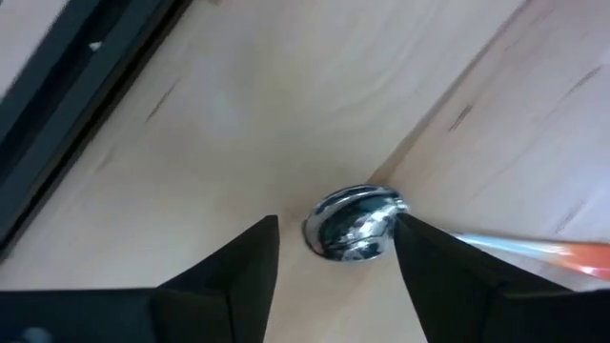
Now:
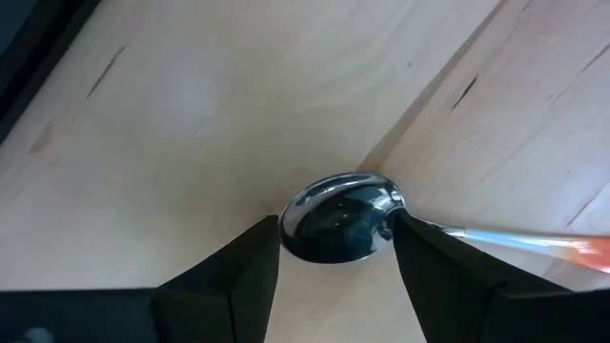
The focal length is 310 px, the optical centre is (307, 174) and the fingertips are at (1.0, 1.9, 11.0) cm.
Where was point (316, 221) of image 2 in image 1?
[334, 227]
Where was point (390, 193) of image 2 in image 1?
[395, 202]
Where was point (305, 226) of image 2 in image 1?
[325, 232]
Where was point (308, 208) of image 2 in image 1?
[326, 216]
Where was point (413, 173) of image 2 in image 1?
[417, 184]
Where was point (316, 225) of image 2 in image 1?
[334, 231]
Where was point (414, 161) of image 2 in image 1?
[418, 174]
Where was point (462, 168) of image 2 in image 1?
[461, 179]
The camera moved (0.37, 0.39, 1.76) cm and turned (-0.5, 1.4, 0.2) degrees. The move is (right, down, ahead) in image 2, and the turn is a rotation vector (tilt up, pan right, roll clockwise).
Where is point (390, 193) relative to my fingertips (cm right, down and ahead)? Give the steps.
In image 1: (395, 202)
Lens distortion: small
Corrected for the turn = (395, 202) rotated by (0.5, -1.4, -0.2) degrees = (387, 199)
Disparity in y = 199 − 193 = 6 px, too small to triangulate
Depth ≈ 10.6 cm
Right of the camera = (x − centre x) × depth ÷ focal length = (390 − 307) × 10.6 ÷ 310 = 2.8 cm
Down from the camera = (y − centre y) × depth ÷ focal length = (193 − 174) × 10.6 ÷ 310 = 0.6 cm
From the fingertips = (right, down, depth) − fingertips = (2.8, 0.6, 10.6) − (1.0, 1.9, 11.0) = (1.8, -1.3, -0.4) cm
Is that point where the fingertips would close? maybe
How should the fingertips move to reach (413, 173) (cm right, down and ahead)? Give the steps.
In image 1: (417, 184)
Lens distortion: small
Corrected for the turn = (417, 184) rotated by (0.5, -1.4, -0.2) degrees = (409, 181)
Disparity in y = 181 − 173 = 8 px, too small to triangulate
Depth ≈ 11.1 cm
Right of the camera = (x − centre x) × depth ÷ focal length = (413 − 307) × 11.1 ÷ 310 = 3.8 cm
Down from the camera = (y − centre y) × depth ÷ focal length = (173 − 174) × 11.1 ÷ 310 = 0.0 cm
From the fingertips = (right, down, depth) − fingertips = (3.8, 0.0, 11.1) − (1.0, 1.9, 11.0) = (2.8, -1.9, 0.1) cm
Is that point where the fingertips would close? maybe
